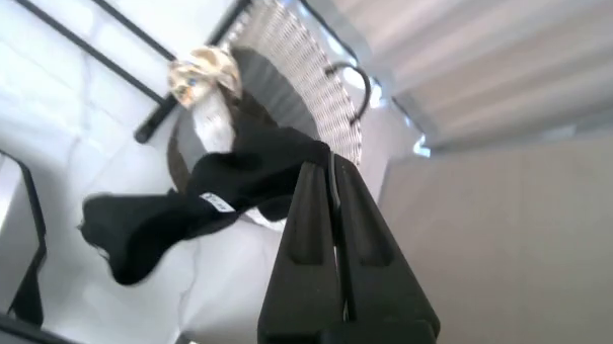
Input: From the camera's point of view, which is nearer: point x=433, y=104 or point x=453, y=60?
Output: Point x=453, y=60
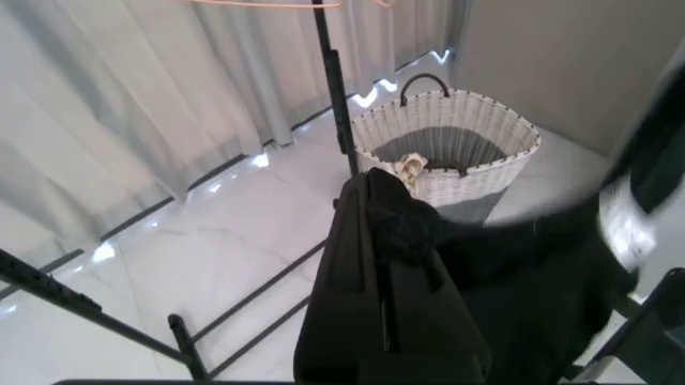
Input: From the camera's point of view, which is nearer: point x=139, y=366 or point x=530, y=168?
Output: Point x=139, y=366
